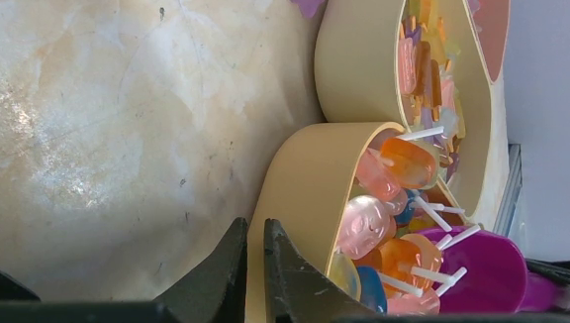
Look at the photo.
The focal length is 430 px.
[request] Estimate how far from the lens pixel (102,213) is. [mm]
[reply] 119
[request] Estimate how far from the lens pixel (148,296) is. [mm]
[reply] 134
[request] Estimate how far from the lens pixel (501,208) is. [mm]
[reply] 629
